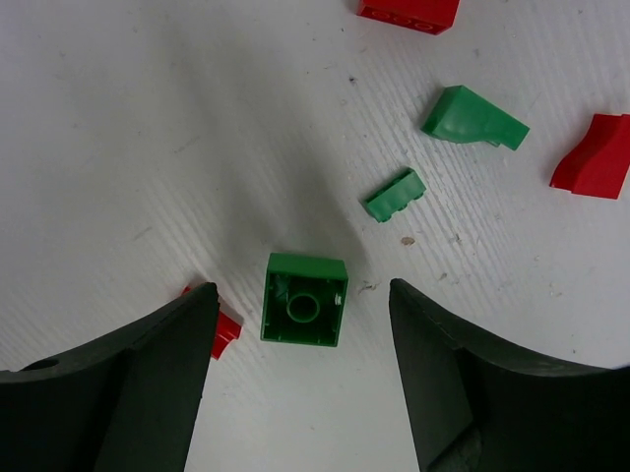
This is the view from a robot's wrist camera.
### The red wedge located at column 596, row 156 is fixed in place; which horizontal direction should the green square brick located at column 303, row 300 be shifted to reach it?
right

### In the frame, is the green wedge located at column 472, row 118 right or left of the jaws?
right

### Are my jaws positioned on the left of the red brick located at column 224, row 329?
Nope.

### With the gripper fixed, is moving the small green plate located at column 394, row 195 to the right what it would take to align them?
Nope.

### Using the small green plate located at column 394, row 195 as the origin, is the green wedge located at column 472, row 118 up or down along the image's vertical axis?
up

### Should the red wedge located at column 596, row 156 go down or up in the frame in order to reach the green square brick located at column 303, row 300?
down

